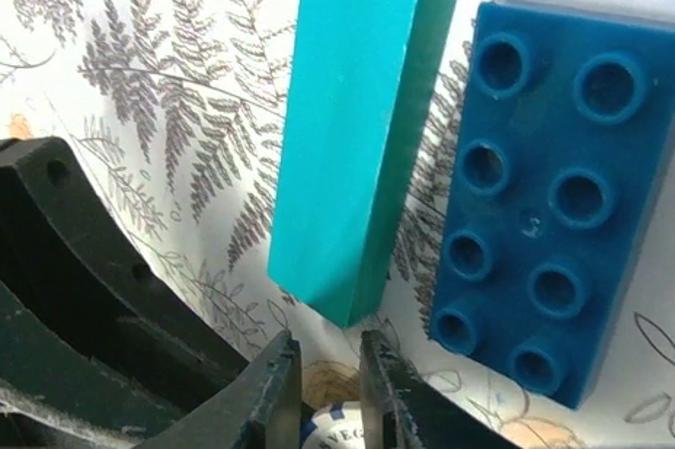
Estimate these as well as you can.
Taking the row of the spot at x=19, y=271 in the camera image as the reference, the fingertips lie below it.
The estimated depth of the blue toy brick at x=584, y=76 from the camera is 0.086 m.
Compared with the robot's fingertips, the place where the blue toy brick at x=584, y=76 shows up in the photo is higher.
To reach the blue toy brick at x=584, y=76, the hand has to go right.
